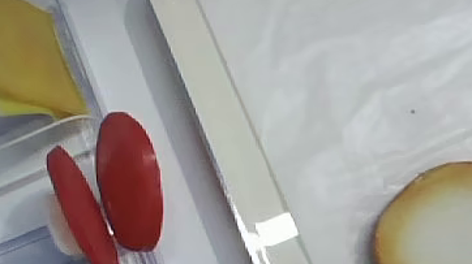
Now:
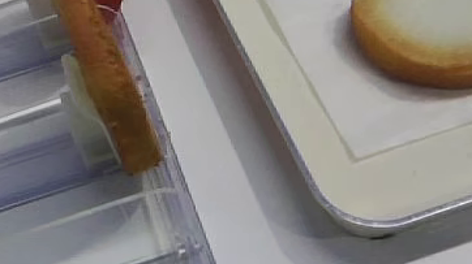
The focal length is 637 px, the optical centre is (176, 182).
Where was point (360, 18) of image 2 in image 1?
[382, 259]
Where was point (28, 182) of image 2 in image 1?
out of view
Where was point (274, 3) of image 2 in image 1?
[295, 203]
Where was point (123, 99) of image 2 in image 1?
out of view
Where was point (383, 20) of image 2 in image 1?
[404, 262]
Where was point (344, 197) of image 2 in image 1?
out of view
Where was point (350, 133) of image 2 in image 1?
out of view
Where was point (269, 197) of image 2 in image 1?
out of view
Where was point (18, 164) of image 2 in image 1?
out of view
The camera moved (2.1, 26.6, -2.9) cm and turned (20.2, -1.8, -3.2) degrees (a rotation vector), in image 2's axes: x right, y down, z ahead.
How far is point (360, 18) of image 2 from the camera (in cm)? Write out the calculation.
Match in image 1: (382, 259)
Lens distortion: small
With the camera's turn undone = (382, 259) rotated by (-20.2, 1.8, 3.2) degrees = (419, 525)
Parallax in y = 525 - 18 = 507 px
Pixels from centre = 525 - 182 = 343 px
Depth = (focal length * move down - pixels from centre * move ahead) / parallax = (637 * 26.6 - 343 * (-2.9)) / 507 = (16944.2 - (-994.7)) / 507 = 17938.9 / 507 = 35.4 cm
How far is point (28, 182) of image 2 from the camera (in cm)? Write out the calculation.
Match in image 1: out of view, so can't triangulate
Depth: about 35.1 cm
